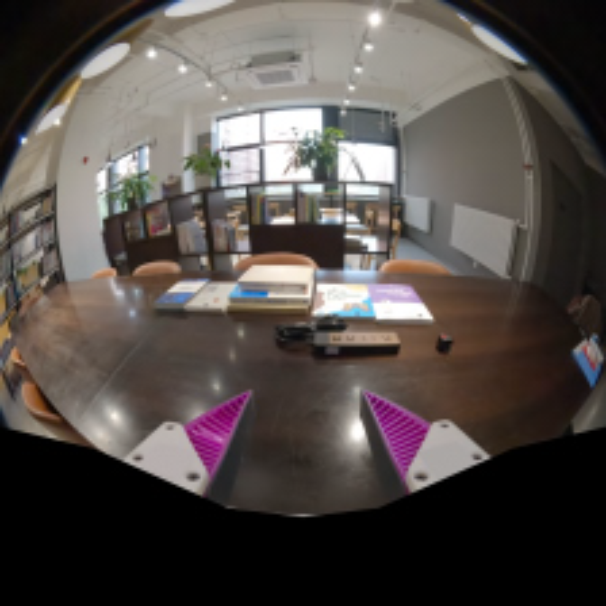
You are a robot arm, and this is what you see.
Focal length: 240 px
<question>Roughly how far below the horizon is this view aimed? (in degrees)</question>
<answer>28</answer>
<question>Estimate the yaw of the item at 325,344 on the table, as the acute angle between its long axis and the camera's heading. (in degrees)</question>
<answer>88</answer>
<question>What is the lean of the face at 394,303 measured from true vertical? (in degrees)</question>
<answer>89</answer>
